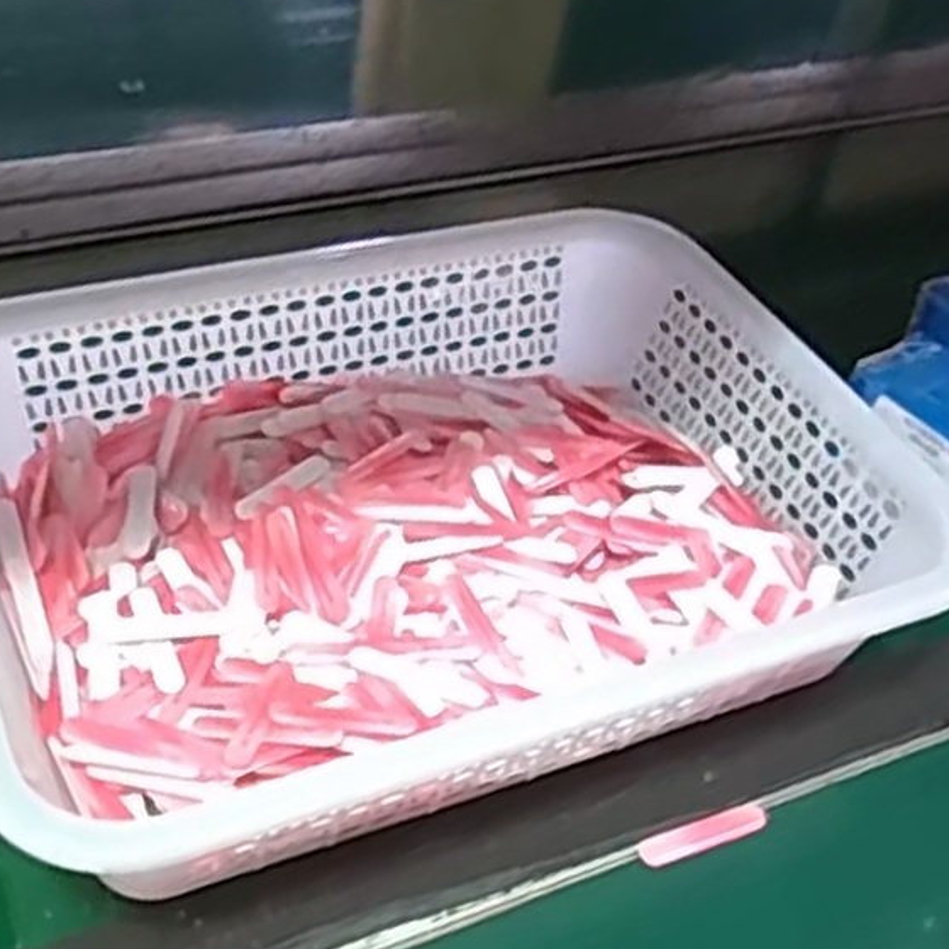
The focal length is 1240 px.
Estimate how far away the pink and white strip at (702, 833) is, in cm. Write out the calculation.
Opposite edges: (638, 859), (767, 813)
True span ~ 4.8 cm
Apparent span = sqrt((767 - 638)**2 + (859 - 813)**2) = 137 px
Distance from the camera = focal length * true span / apparent span = 1240 * 4.8 / 137 = 43.4 cm
